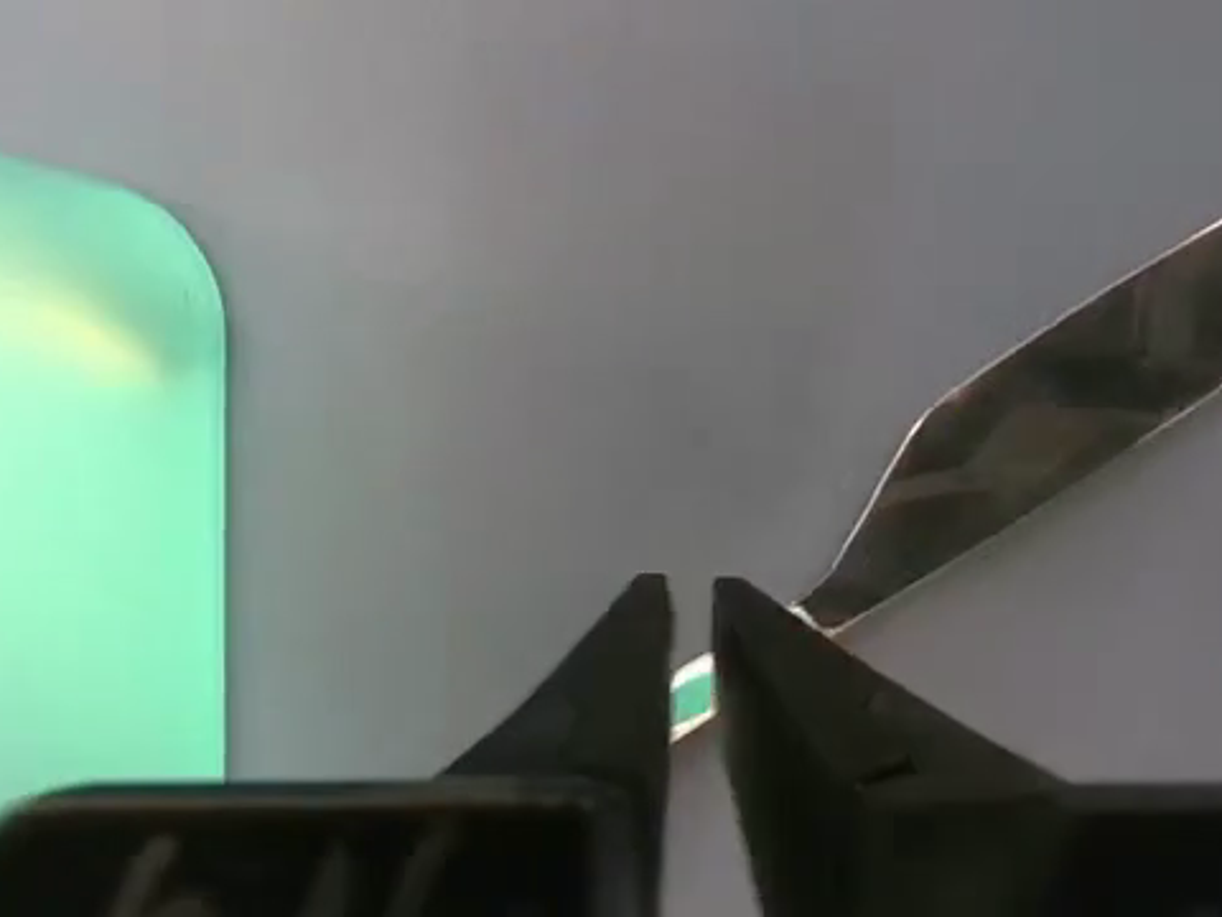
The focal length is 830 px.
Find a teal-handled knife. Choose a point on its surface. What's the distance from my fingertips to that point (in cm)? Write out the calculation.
Where the fingertips would meet: at (692, 610), depth ≈ 11.0 cm
Teal-handled knife: at (1118, 345), depth ≈ 9.5 cm
Ahead = object depth - fingertip depth = 9.5 - 11.0 = -1.5 cm
Right of the fingertips ≈ 4.8 cm
Down from the fingertips ≈ -3.3 cm
Distance = √(ahead² + right² + down²) = √((-1.5)² + 4.8² + (-3.3)²) = 6.0 cm
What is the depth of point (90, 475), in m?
0.147
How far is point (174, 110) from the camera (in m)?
0.121
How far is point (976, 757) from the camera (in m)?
0.061
